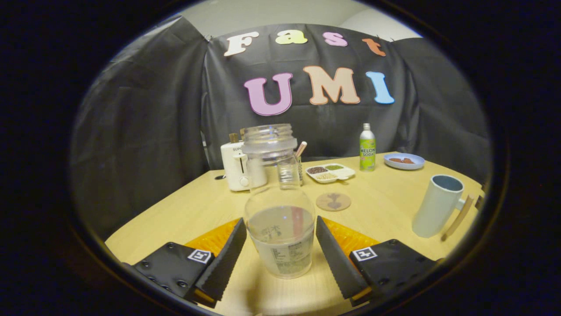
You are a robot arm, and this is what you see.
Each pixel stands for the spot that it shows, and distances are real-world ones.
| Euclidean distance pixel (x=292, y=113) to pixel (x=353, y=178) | 55.4 centimetres |
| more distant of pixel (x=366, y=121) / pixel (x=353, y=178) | pixel (x=366, y=121) |
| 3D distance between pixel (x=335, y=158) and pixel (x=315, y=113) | 32.1 centimetres |
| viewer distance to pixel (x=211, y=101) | 74.2 centimetres |
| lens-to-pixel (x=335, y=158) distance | 82.7 centimetres |
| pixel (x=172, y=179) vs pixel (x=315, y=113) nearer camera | pixel (x=172, y=179) |
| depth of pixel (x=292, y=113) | 77.5 centimetres |
